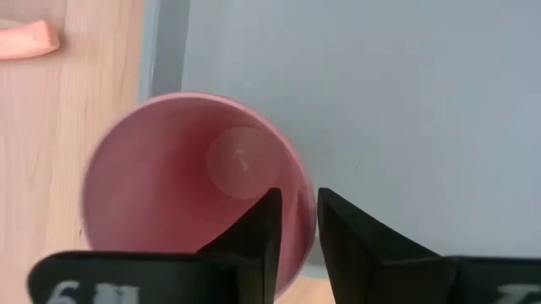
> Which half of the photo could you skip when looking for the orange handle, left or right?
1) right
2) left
1) right
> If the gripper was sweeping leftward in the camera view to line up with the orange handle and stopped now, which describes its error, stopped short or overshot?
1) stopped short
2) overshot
1) stopped short
